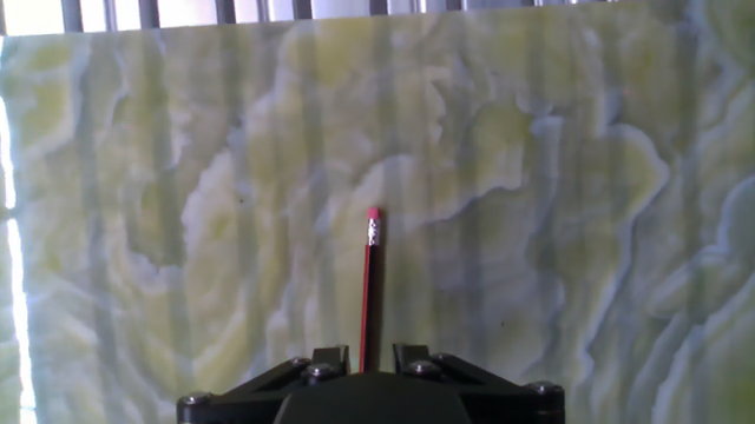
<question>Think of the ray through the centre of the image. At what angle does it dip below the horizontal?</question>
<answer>87 deg</answer>
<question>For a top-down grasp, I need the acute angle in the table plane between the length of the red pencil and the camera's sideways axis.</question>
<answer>90 deg</answer>
